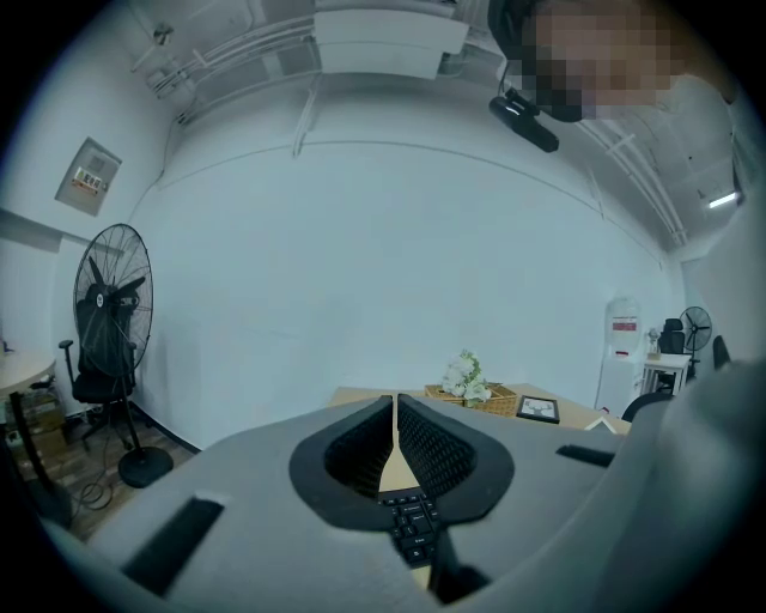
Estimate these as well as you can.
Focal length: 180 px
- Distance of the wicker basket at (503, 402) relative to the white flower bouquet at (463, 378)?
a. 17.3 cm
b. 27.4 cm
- a
